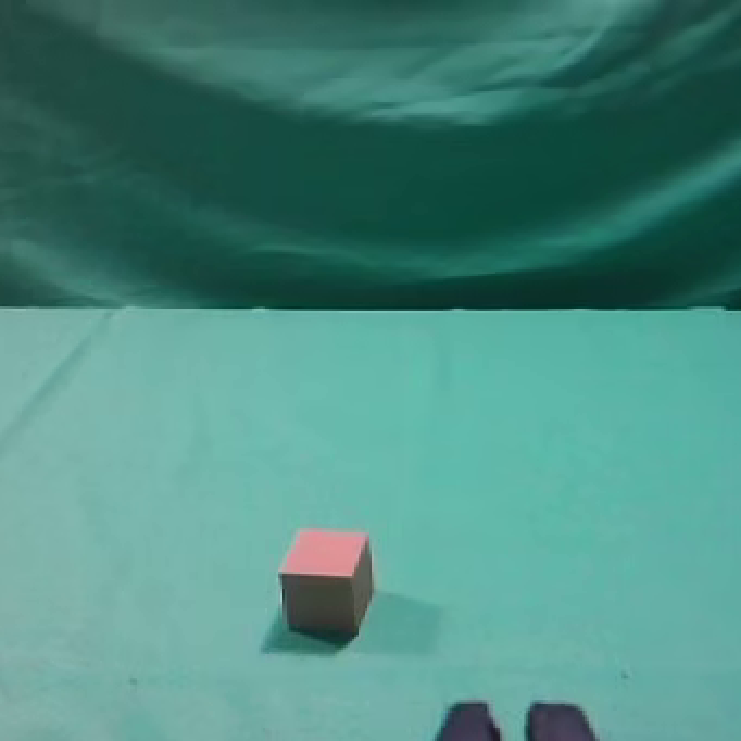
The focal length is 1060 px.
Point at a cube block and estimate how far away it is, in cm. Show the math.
Location: (327, 572)
Edges: (327, 531), (327, 635)
Size in the image = 635 - 531 = 104 px
Physical size ≈ 4.5 cm
Depth = focal length × physical size / size in the image = 1060 × 4.5 / 104 = 45.9 cm
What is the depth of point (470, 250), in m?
0.771
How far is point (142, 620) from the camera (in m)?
0.466
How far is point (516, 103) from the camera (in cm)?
71.7
